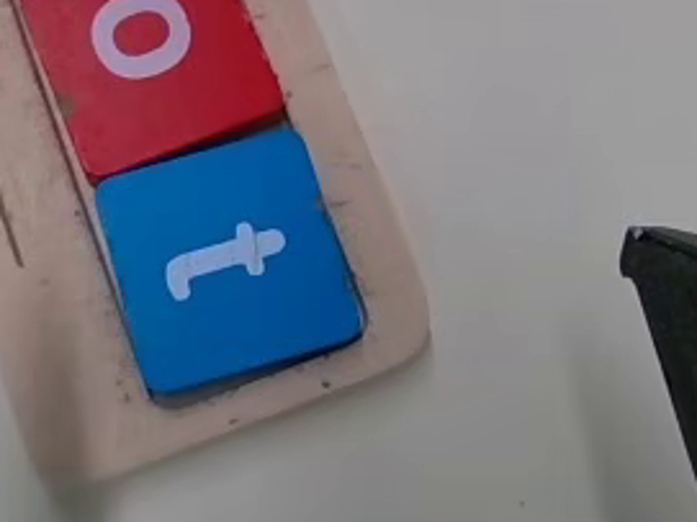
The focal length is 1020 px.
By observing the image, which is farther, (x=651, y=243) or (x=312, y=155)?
(x=312, y=155)

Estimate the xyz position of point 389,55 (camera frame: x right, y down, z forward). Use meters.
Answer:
(0.006, -0.031, 0.155)

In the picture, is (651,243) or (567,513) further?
(567,513)

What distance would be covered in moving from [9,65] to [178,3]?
0.027m

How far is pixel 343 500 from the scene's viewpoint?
0.145m

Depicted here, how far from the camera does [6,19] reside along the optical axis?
5.66 inches

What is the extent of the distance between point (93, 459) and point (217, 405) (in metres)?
0.019

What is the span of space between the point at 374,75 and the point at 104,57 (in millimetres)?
41

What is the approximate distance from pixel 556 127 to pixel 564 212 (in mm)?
13

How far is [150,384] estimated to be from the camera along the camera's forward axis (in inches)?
5.33

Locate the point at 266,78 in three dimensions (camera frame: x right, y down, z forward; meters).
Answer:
(-0.012, -0.026, 0.142)

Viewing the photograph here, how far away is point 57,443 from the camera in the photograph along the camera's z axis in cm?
13.9

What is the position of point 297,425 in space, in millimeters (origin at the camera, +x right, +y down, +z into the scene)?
(-8, 23, 145)

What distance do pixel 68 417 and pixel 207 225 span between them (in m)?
0.033

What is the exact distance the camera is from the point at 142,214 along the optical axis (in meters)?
0.137

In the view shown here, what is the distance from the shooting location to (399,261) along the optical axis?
5.84 inches

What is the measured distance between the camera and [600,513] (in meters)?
0.151

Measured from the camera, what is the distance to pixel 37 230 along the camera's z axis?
142 millimetres

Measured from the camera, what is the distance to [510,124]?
0.157m
